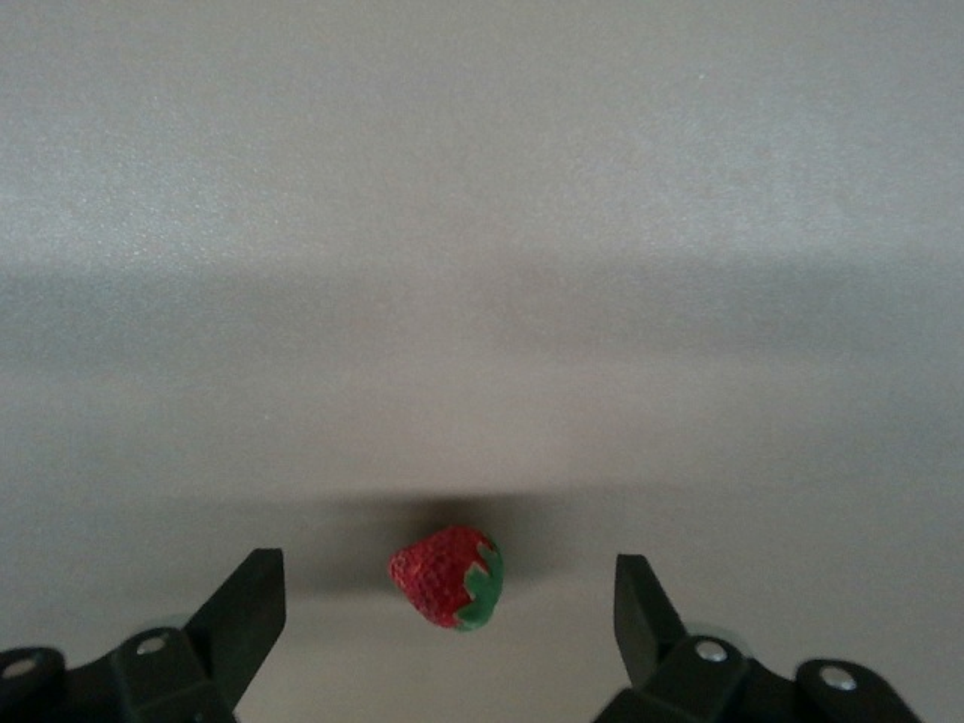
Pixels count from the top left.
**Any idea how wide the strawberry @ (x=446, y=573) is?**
Close to 3.0 cm.

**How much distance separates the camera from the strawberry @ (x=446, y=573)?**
Somewhere near 17.3 cm.

